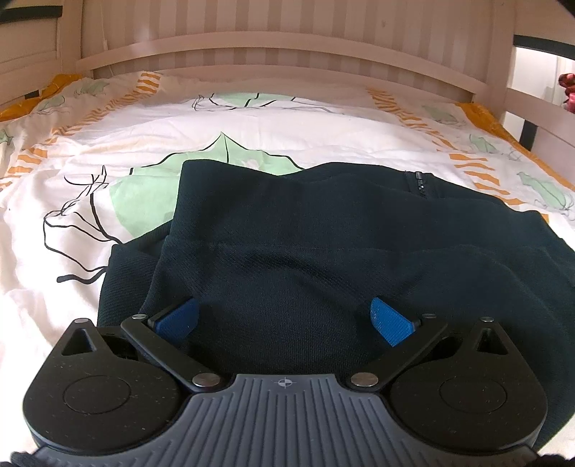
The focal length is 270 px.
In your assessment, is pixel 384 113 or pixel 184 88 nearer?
pixel 384 113

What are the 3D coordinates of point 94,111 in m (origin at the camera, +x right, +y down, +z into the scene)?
(-0.532, -0.356, 0.531)

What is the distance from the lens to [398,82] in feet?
2.726

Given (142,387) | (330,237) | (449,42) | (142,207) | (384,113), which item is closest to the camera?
(142,387)

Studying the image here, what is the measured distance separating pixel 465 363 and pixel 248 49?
1.049 meters

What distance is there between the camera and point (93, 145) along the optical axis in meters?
0.340

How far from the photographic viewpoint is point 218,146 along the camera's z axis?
0.350 metres

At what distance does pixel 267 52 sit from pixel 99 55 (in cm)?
73.3

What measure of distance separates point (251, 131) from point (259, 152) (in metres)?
0.066

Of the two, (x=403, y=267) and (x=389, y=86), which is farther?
(x=389, y=86)

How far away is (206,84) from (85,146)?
530 mm

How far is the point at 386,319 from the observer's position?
0.355 ft

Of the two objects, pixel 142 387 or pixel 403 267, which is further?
pixel 403 267

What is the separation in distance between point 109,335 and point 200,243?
74 mm

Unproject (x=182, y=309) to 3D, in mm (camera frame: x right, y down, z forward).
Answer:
(-45, 31, 108)

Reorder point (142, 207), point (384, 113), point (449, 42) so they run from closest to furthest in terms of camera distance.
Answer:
point (142, 207), point (384, 113), point (449, 42)

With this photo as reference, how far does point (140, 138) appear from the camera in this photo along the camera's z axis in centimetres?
35.3

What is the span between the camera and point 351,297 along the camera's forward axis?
0.435 ft

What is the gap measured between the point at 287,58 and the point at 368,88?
315 mm

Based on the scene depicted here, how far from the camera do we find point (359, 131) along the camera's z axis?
41.6 centimetres

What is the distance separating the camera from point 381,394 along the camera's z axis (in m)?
0.054

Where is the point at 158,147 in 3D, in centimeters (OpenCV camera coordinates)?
(-18.6, -13.3, 33.9)

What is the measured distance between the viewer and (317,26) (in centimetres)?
73.5
